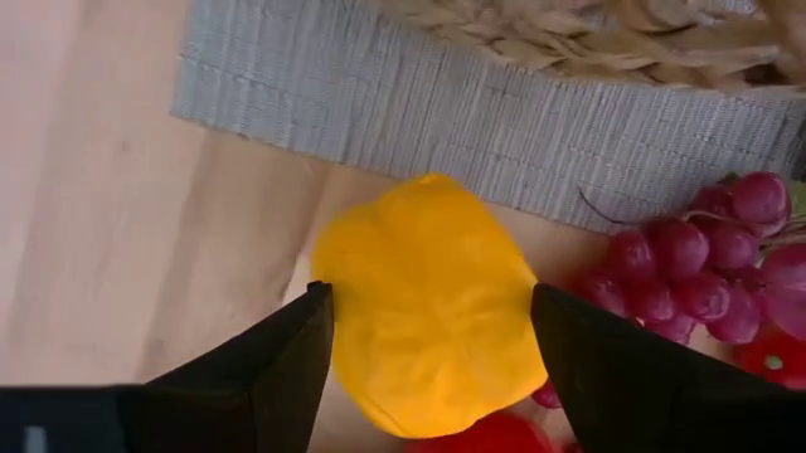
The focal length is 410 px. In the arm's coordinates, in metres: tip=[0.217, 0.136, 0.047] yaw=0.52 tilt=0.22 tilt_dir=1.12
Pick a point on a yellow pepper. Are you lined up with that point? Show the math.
Yellow pepper: at (418, 258)
Spot straight below the gripper: (440, 298)
Gap right in the image ≈ -0.005 m
Gap up in the image ≈ 0.010 m
Image right, in the arm's axes = (cos(yaw), sin(yaw)) = (cos(0.52), sin(0.52)) = (0.868, 0.497)
Image up, in the arm's axes = (-sin(yaw), cos(yaw)) = (-0.497, 0.868)
Move = gap right * image right + gap up * image up = -0.005 * (0.868, 0.497) + 0.010 * (-0.497, 0.868) = (-0.009, 0.006) m
New position = tip + move = (0.217, 0.136) + (-0.009, 0.006) = (0.208, 0.142) m
Length of the move = sqrt((-0.009)^2 + 0.006^2) = 0.011 m
Lined up (within 0.02 m)? 0.011 < 0.02, so yes
